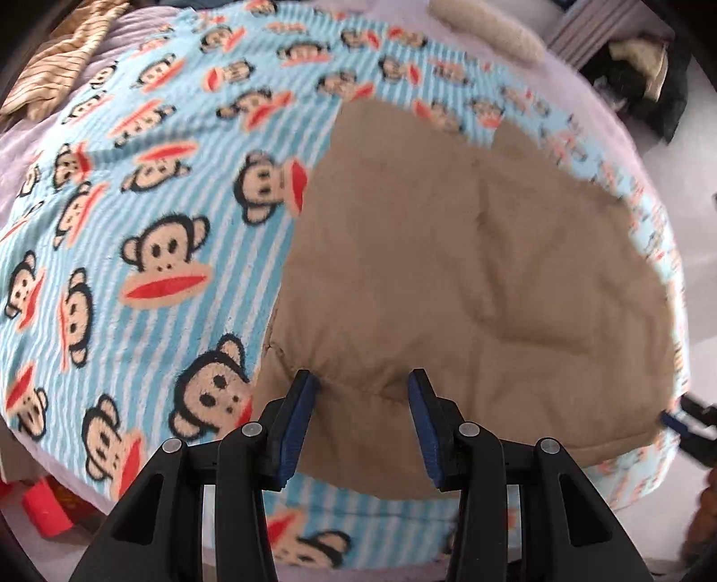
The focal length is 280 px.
**Is the point at (x=365, y=488) set back farther from the camera than the point at (x=259, y=181)? (yes/no)**
No

**Is the blue striped monkey-print blanket near (x=134, y=201) set back farther from the camera than the point at (x=292, y=81)? (yes/no)**
No

**Is the point at (x=503, y=333) set back farther from the camera than the point at (x=367, y=525)? (yes/no)**
Yes

**Is the point at (x=473, y=208) set back farther from the camera than the point at (x=523, y=383)? (yes/no)**
Yes

**distance camera the large tan padded garment near (x=471, y=250)
Use m. Roughly is fine.**
0.20

**How far is the large tan padded garment near (x=471, y=250) from the blue striped monkey-print blanket near (x=134, y=201)? Use m. Roughly is fine.**
0.30

